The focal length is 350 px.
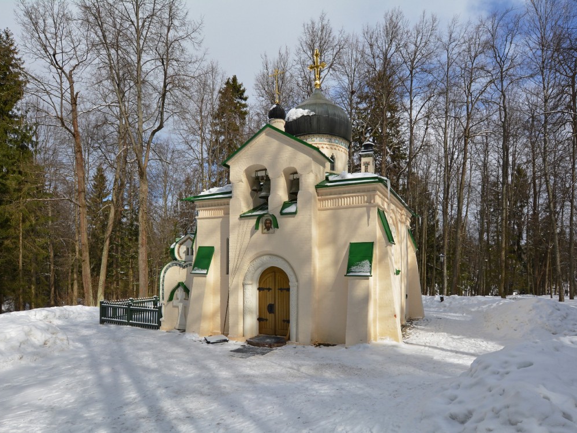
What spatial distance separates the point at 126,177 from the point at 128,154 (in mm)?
2262

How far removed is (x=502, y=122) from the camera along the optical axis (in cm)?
1962

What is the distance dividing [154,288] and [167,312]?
2506cm

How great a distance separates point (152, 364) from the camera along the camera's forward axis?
8.34 m

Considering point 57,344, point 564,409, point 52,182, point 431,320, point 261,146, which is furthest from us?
point 52,182

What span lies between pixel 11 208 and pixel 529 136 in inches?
1002

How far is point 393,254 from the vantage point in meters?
11.7

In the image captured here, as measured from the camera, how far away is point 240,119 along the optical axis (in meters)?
28.5

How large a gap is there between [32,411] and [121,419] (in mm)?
1618

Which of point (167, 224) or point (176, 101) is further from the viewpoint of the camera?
point (167, 224)

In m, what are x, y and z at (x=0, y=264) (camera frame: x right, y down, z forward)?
(-15.59, 2.61, 19.12)

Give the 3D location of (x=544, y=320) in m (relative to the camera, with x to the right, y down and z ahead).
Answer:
(8.12, 3.30, 10.72)

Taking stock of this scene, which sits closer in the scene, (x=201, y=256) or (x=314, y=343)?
(x=314, y=343)

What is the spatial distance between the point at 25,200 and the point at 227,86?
53.5 feet

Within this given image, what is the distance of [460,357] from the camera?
27.4 feet

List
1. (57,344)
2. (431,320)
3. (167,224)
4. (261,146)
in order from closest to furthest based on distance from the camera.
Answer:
(57,344), (261,146), (431,320), (167,224)

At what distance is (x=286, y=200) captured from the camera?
11.2 m

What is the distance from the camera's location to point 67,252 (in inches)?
1014

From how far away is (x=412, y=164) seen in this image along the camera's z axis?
2835 cm

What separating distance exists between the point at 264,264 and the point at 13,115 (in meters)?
19.6

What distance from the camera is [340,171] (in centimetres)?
1415

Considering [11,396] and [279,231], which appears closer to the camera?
[11,396]

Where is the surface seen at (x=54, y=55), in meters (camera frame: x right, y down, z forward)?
(-11.11, -7.64, 16.72)
